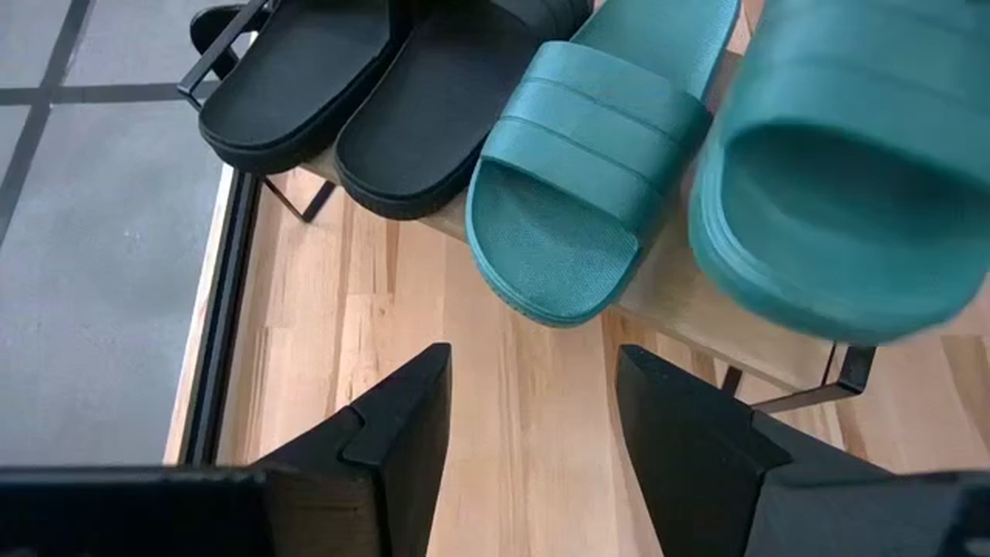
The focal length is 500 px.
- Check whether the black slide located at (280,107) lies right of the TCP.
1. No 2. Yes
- 1. No
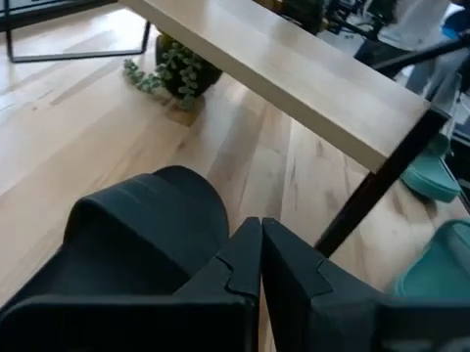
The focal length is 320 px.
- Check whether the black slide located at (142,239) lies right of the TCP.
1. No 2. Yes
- 1. No
